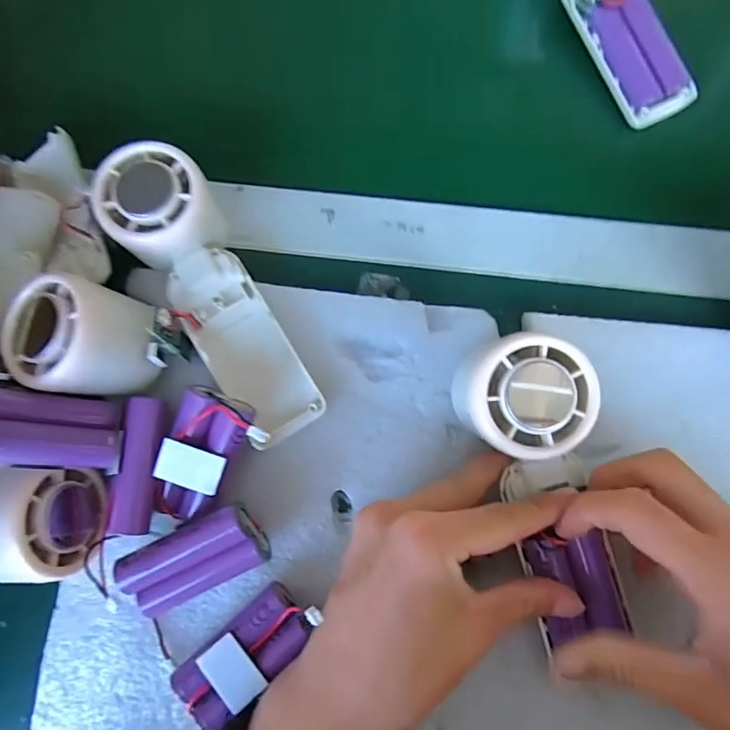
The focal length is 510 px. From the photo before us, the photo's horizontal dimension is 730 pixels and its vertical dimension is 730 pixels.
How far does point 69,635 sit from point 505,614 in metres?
0.218

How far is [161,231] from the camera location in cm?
25.8

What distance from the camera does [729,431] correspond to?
10.66 inches

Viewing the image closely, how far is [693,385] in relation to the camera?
0.904 ft

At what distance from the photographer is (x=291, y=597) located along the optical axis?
0.258 meters

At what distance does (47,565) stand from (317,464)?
13.2cm

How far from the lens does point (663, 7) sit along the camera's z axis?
0.638 meters

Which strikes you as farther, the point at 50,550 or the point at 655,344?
the point at 655,344

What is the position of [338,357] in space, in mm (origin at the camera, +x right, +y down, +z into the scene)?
(-15, -4, 284)

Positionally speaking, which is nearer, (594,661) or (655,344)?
(594,661)

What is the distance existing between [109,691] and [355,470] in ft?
0.542

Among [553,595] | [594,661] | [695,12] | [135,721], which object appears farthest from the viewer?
[695,12]

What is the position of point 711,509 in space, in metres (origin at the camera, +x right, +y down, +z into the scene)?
(0.134, 0.056, 0.199)

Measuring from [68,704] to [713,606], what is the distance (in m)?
0.296

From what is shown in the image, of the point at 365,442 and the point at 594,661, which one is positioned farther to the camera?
the point at 365,442

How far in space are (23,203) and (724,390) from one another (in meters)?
0.410

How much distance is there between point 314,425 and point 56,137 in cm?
22.9

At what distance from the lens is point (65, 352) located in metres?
0.229

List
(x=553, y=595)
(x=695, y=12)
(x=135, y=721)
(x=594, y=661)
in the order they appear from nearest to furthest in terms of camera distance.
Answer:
(x=594, y=661), (x=553, y=595), (x=135, y=721), (x=695, y=12)

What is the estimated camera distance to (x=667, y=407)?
276 mm

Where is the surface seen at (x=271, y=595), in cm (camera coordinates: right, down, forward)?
(-4.5, 11.2, 24.7)

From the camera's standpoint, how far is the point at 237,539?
23.7 centimetres

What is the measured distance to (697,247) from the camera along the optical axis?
0.289 m
